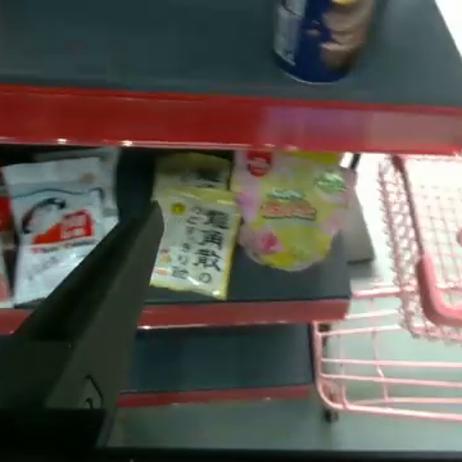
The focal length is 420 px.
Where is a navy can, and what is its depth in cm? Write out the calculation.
Location: (321, 36)
Endpoints: (273, 41), (365, 41)
Size in pixels = 365 − 273 = 92 px
Real size ≈ 6.5 cm
Distance = focal length × real size / size in pixels = 420 × 6.5 / 92 = 29.7 cm
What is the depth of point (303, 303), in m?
0.682
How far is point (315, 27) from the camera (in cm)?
27.7
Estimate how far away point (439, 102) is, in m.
0.329
